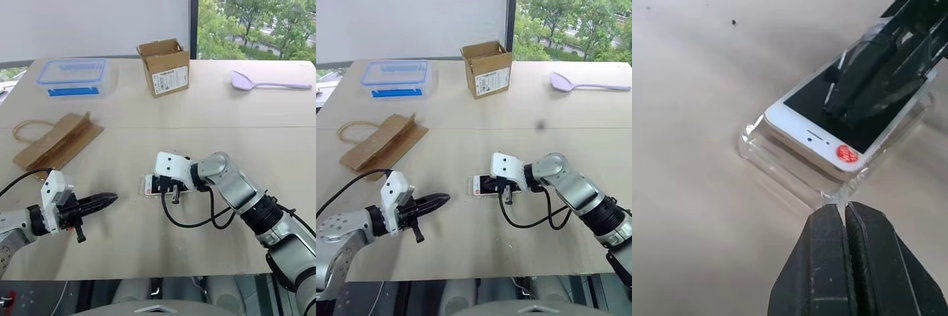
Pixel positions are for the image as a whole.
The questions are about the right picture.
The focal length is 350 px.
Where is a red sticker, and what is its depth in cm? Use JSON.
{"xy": [847, 154], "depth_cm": 16.4}
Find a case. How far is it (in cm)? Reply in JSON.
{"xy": [786, 170], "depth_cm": 16.4}
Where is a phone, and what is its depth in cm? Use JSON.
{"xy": [821, 135], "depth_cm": 16.7}
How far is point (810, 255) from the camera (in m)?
0.070
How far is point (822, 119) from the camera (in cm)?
17.2
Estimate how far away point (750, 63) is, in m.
0.200
